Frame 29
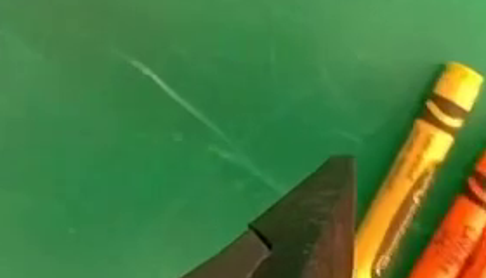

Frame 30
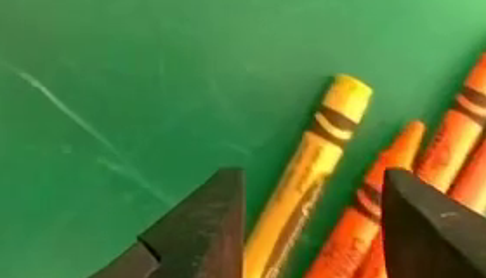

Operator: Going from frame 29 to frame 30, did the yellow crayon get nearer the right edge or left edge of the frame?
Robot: left edge
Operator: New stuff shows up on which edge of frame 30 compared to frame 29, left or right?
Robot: right
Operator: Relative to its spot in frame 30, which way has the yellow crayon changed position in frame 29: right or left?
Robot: right
